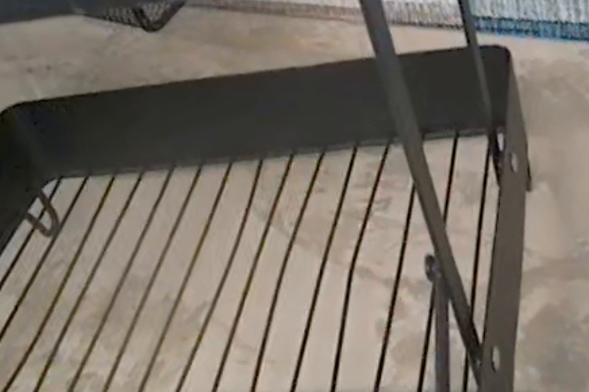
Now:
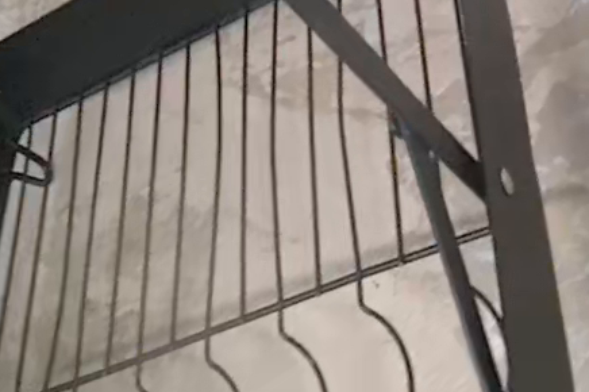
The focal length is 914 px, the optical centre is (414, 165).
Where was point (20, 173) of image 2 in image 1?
[33, 217]
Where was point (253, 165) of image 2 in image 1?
[254, 283]
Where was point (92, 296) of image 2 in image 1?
[64, 348]
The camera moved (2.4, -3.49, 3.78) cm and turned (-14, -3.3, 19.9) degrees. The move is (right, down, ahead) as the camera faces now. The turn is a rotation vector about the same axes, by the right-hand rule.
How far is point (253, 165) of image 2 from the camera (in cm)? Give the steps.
Same point in image 1: (254, 283)
Lens distortion: small, but non-square pixels can throw off triangulation
Depth by eye: about 40.7 cm
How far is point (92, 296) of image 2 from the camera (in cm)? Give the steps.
Same point in image 1: (64, 348)
Lens distortion: small, but non-square pixels can throw off triangulation
Depth by eye: about 41.5 cm
